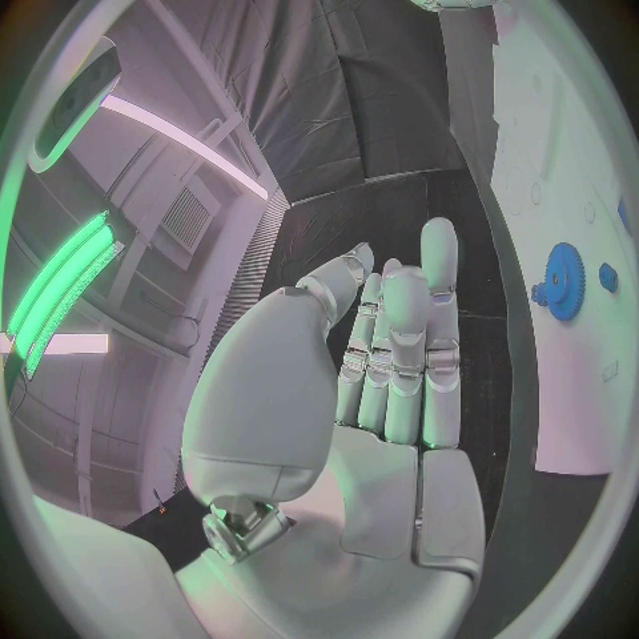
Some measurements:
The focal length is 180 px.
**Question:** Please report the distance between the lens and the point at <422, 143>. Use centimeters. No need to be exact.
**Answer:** I'd say 74 centimeters.

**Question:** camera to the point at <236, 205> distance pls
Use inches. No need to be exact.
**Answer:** Somewhere near 67 inches.

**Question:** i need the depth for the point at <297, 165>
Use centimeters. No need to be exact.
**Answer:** Maybe 103 centimeters.

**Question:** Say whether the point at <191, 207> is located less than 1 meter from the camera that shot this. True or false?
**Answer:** False.

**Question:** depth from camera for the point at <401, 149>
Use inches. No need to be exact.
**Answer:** It's roughly 32 inches from the lens.

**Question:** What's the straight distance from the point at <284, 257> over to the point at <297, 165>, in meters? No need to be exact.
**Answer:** The distance is about 0.51 meters.

